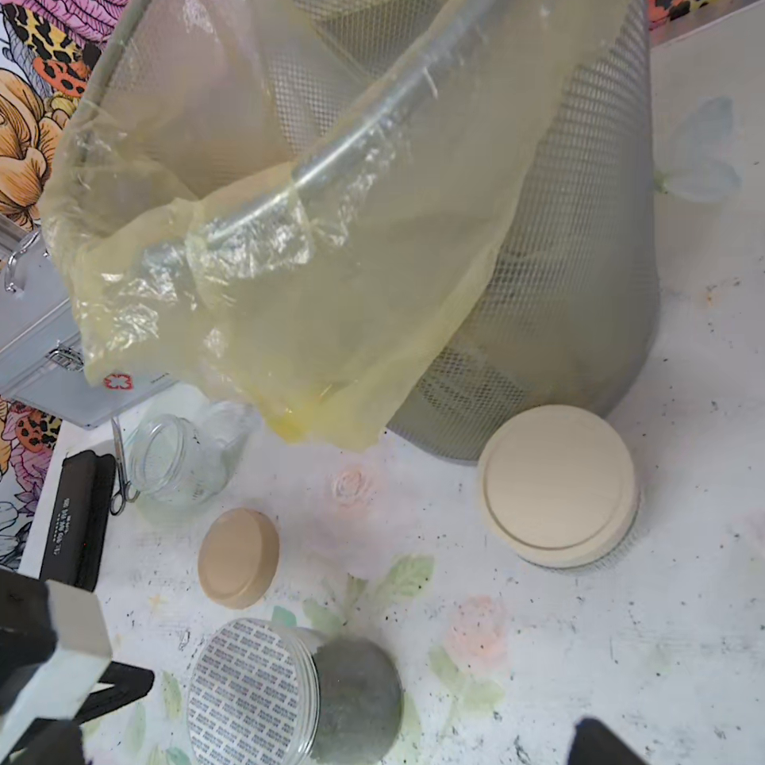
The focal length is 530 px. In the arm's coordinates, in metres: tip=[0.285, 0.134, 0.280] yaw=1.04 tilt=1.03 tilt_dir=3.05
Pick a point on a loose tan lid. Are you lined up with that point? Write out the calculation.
Loose tan lid: pixel (237, 556)
Spot straight below the gripper: (611, 717)
Gap right in the image ≈ -0.275 m
Gap up in the image ≈ 0.115 m
Image right, in the arm's axes = (cos(yaw), sin(yaw)) = (cos(1.04), sin(1.04)) = (0.506, 0.862)
Image up, in the arm's axes = (-sin(yaw), cos(yaw)) = (-0.862, 0.506)
Move = gap right × image right + gap up × image up = -0.275 × (0.506, 0.862) + 0.115 × (-0.862, 0.506) = (-0.238, -0.179) m
Target = tip + move = (0.285, 0.134) + (-0.238, -0.179) = (0.047, -0.045) m
Distance to move = √((-0.238)² + (-0.179)²) = 0.298 m
Lined up (within 0.02 m)? 0.298 ≥ 0.02, so no
